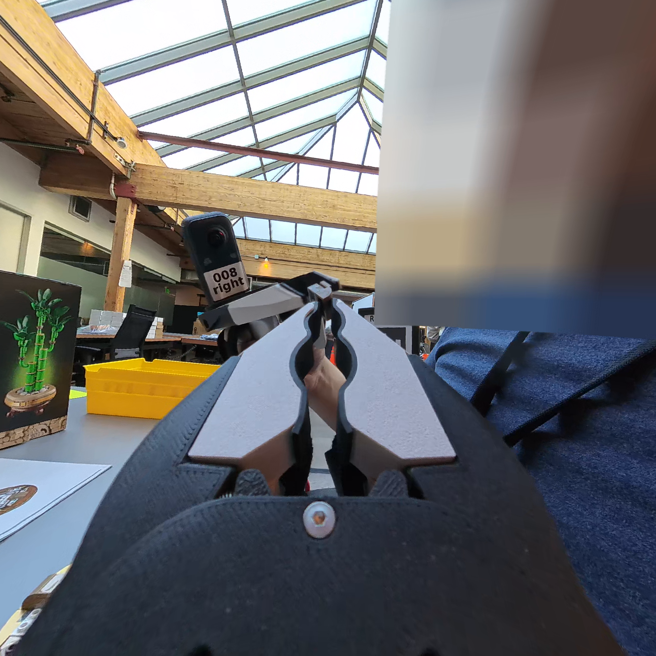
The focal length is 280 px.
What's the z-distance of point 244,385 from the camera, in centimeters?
8.4
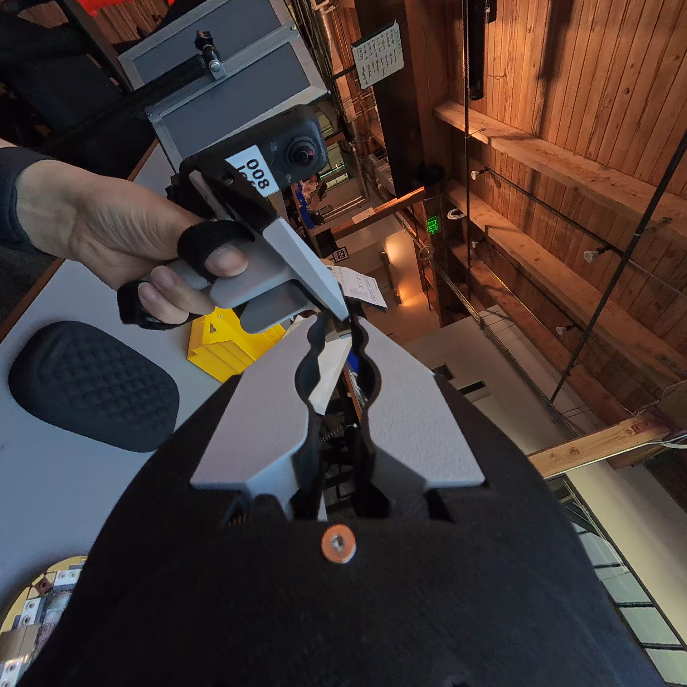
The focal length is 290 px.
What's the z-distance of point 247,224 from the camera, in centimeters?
16.6
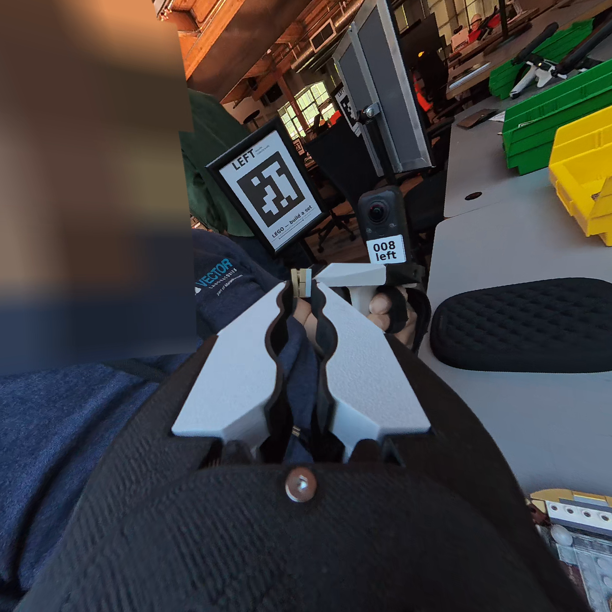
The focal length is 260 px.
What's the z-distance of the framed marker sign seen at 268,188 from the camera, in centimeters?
74.9
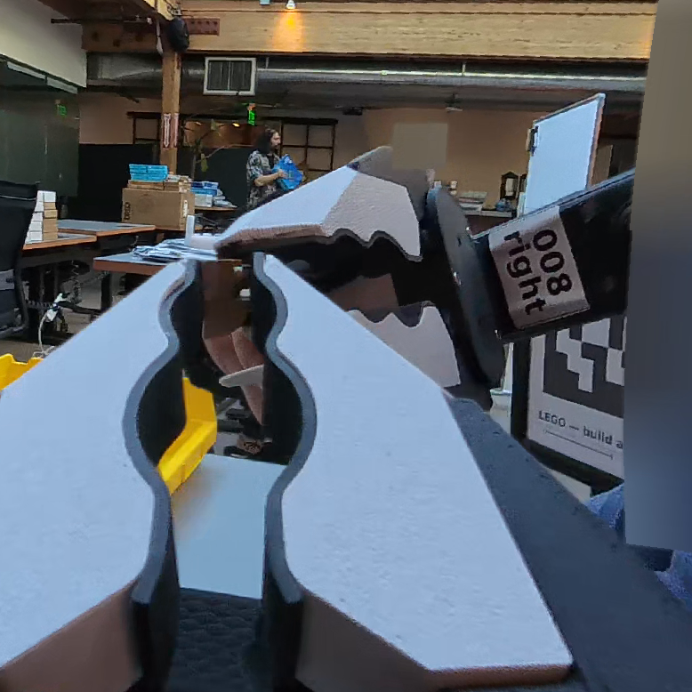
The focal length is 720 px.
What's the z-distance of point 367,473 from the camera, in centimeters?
8.6
